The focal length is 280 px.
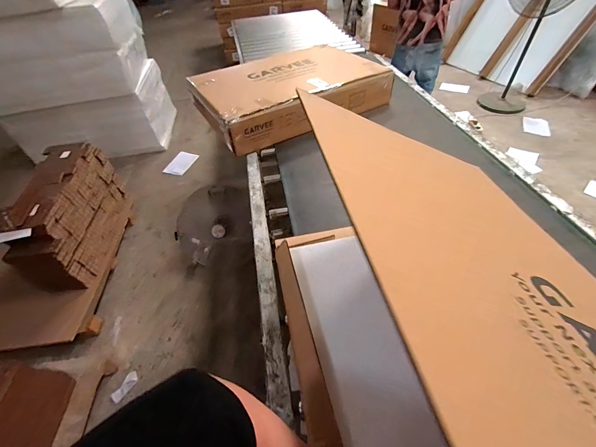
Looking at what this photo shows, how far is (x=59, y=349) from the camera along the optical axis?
4.504 ft

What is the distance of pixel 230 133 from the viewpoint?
3.764ft

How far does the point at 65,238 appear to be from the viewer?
1404mm

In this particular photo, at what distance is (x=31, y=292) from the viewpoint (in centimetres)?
141.4

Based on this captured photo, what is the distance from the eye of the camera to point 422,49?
2242 millimetres

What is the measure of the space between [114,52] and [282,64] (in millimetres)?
1389

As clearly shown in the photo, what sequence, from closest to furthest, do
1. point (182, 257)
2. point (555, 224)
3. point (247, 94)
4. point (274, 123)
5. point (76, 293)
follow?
point (555, 224), point (274, 123), point (247, 94), point (76, 293), point (182, 257)

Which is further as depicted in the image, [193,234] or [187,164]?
[187,164]

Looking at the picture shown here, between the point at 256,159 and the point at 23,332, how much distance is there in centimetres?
140.6

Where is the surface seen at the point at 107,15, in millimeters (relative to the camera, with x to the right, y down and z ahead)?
(-1294, -1413, 1901)

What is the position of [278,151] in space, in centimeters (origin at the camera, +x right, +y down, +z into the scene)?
(-8.8, -32.7, 126.5)

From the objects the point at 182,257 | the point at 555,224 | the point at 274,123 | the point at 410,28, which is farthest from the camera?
the point at 410,28

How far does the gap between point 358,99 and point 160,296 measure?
1.582 metres

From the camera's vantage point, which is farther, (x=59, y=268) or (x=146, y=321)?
(x=146, y=321)

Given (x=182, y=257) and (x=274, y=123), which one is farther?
(x=182, y=257)

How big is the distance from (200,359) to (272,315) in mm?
911

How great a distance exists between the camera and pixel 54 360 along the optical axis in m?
1.314

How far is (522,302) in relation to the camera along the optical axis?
1.221 ft

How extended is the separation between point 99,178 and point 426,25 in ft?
8.239

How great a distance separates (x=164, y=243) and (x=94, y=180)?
56.3cm

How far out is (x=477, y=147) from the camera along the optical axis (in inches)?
45.50

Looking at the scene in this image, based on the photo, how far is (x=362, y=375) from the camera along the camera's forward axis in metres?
0.492

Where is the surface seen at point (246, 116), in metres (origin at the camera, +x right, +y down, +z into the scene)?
(-0.208, -0.433, 1.135)
